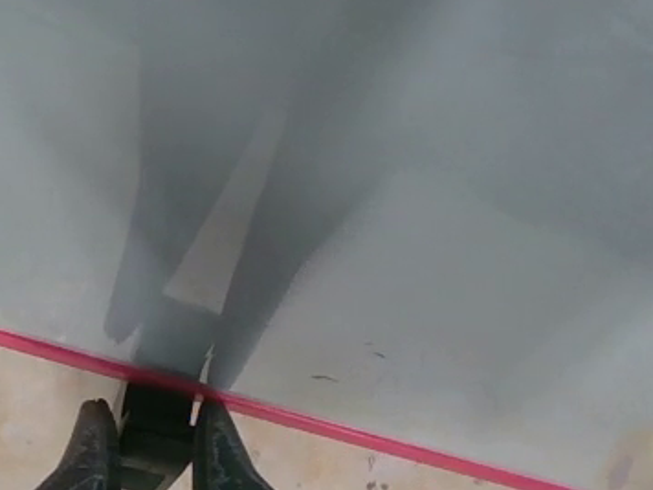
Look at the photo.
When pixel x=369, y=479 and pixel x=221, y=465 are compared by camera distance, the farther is pixel x=369, y=479.
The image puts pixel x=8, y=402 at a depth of 16.2 centimeters.
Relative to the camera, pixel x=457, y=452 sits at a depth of 17.0 centimeters.
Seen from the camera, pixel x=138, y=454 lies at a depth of 10.7 centimeters.
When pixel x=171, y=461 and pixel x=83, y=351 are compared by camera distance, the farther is pixel x=83, y=351.
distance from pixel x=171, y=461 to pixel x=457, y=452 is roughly 7.1 centimeters
